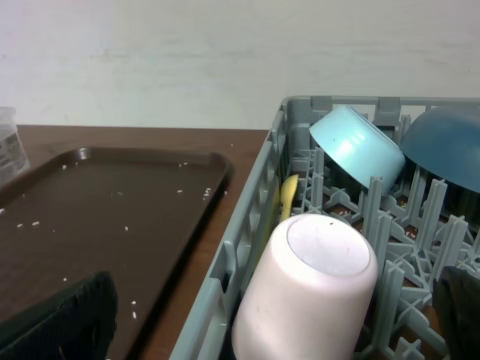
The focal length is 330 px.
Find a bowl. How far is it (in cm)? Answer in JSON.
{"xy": [364, 151], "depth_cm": 33.0}
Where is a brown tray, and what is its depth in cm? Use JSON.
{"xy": [22, 258], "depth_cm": 34.6}
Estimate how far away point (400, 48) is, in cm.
52.5
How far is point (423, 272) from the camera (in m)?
0.295
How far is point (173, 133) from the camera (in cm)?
63.2
